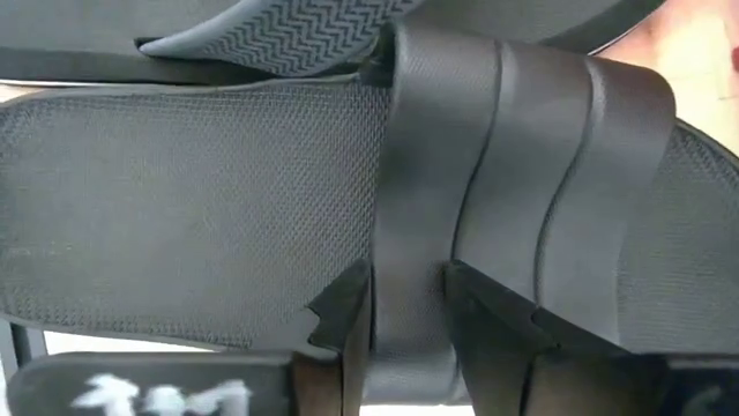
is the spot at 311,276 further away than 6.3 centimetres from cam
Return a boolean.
true
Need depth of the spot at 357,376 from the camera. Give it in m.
I'd say 0.074 metres.
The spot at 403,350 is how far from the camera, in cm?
The depth is 10.2 centimetres.
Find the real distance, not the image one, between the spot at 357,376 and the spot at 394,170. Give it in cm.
Approximately 5.2 centimetres.
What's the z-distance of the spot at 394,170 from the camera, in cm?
Somewhere near 10.1 centimetres.
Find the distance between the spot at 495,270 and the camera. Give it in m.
It's roughly 0.108 metres from the lens.
